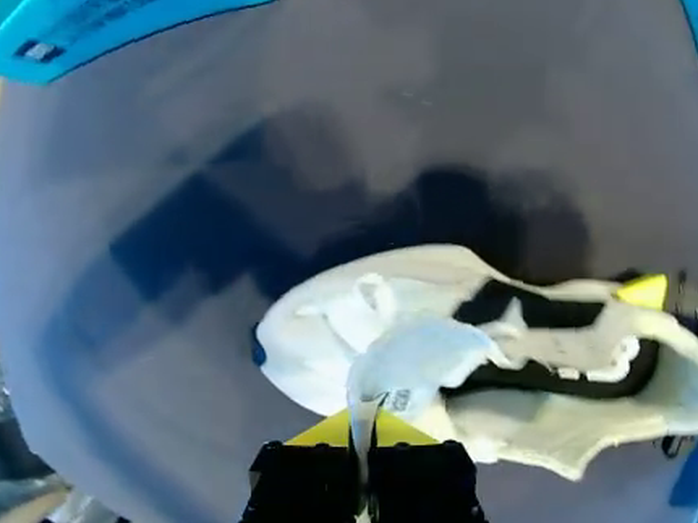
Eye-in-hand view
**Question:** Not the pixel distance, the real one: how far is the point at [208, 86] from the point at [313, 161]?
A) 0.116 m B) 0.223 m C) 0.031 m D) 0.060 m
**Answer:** A

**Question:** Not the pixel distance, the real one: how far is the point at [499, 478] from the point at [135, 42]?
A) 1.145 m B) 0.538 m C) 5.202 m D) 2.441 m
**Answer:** B

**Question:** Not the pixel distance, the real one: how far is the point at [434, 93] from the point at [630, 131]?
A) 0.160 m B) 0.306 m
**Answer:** A

